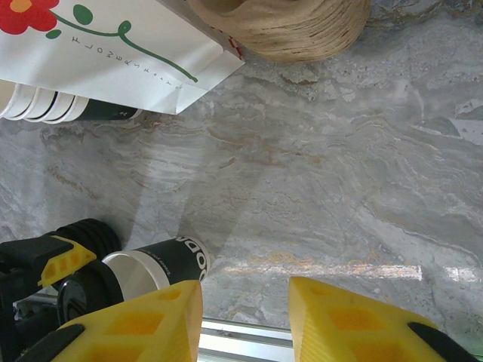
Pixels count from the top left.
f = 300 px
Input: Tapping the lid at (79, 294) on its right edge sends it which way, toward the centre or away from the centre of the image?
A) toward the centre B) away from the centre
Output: B) away from the centre
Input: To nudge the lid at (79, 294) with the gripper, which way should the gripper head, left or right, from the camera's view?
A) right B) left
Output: B) left
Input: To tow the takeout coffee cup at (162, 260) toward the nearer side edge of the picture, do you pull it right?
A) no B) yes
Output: A) no
